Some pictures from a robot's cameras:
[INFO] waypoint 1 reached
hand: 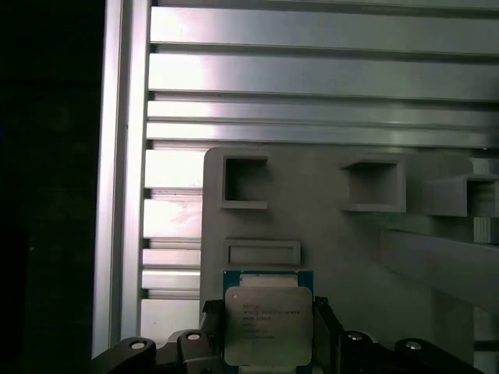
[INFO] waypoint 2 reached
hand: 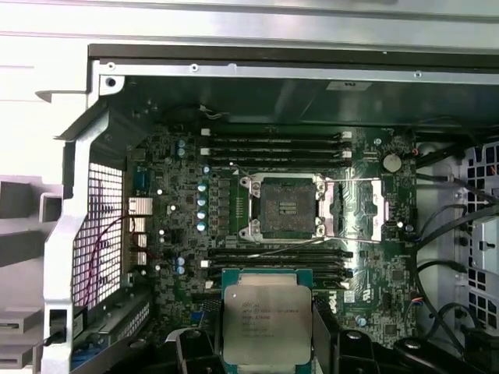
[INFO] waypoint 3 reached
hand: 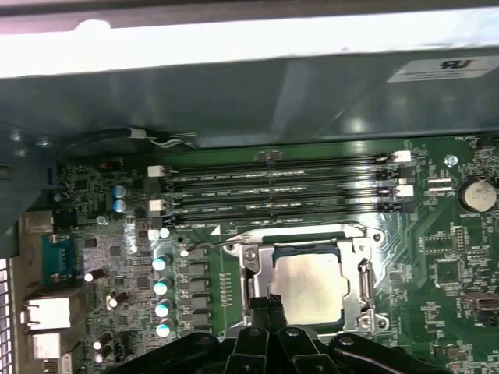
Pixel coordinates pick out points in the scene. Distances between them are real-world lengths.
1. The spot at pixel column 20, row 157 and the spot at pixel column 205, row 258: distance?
approx. 4 inches
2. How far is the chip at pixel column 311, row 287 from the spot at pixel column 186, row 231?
approx. 3 inches
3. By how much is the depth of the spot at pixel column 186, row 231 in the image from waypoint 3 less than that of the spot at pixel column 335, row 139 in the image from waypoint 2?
5 inches
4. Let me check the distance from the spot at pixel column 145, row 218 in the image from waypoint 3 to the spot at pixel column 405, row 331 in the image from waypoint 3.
approx. 7 inches
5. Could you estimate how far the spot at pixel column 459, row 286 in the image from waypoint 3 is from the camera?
approx. 8 inches
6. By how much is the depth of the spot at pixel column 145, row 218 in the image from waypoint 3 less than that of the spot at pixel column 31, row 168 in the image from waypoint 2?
6 inches
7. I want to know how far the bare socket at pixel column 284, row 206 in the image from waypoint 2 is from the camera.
approx. 13 inches
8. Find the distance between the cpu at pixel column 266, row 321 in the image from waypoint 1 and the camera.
approx. 6 inches
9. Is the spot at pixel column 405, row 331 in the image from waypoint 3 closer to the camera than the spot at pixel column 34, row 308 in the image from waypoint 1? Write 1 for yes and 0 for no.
1
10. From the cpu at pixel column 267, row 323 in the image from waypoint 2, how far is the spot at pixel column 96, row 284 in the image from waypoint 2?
approx. 6 inches
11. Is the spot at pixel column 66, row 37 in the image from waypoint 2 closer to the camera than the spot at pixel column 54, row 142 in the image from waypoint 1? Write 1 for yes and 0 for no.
1
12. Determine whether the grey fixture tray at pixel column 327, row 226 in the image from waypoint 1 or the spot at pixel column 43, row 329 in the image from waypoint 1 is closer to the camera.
the grey fixture tray at pixel column 327, row 226 in the image from waypoint 1
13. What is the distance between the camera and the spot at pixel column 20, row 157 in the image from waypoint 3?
approx. 5 inches
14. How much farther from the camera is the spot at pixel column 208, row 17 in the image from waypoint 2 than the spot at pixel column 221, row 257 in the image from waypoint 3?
6 inches
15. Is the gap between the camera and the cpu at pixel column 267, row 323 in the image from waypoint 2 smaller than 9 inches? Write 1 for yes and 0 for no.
1
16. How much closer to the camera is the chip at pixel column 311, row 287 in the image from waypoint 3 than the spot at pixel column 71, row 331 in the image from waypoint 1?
34 inches
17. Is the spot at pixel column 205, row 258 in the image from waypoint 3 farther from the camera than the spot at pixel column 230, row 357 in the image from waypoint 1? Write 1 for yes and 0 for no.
1
